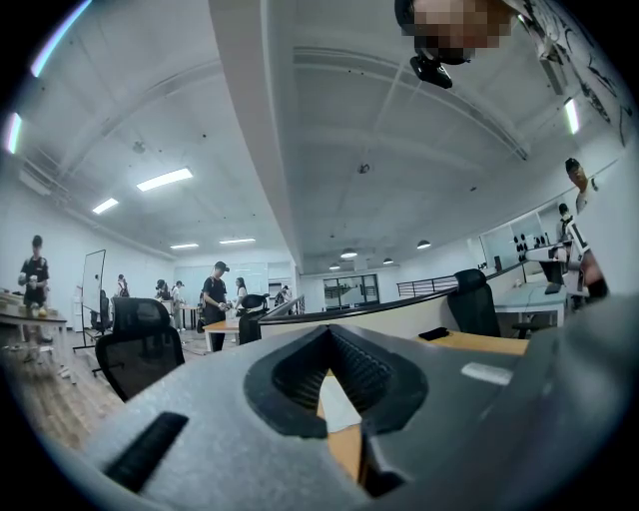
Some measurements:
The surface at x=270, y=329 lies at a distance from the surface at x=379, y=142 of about 10 feet.
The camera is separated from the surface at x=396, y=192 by 12 feet.
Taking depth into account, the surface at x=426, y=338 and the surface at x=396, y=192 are 13 feet apart.
